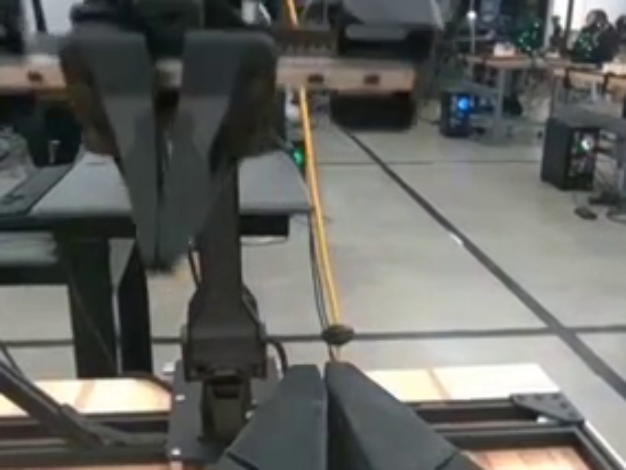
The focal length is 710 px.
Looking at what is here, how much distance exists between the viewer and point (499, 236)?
14.410 ft

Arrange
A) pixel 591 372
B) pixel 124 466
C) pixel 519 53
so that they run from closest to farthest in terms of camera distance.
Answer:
pixel 124 466, pixel 591 372, pixel 519 53

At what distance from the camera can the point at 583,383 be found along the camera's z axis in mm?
2691

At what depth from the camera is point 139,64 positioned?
232mm

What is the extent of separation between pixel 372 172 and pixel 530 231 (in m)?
1.75

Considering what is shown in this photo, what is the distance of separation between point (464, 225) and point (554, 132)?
148.9 centimetres

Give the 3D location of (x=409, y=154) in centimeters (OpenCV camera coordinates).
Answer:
(85.4, -71.7, 658.7)

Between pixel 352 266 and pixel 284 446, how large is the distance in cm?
383.0

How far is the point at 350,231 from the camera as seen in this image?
4.52 m

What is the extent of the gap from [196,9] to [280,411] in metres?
0.19

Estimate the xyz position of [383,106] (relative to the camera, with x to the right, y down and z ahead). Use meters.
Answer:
(0.026, -0.049, 0.279)

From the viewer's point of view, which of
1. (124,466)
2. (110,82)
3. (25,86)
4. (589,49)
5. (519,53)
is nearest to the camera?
(110,82)

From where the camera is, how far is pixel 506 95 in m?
7.04

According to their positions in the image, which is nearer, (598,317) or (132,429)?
(132,429)

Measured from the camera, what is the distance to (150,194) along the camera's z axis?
8.68 inches

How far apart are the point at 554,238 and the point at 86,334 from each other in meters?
3.61

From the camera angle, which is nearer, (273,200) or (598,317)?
(273,200)

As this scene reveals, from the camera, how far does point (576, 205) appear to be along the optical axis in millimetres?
5011

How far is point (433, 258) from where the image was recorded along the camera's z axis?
4.01m

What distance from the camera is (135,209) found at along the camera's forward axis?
8.59 inches

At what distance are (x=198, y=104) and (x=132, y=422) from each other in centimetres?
59.2

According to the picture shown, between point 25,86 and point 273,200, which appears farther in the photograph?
point 273,200

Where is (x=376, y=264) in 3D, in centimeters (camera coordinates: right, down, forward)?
(33.7, 16.7, 393.5)
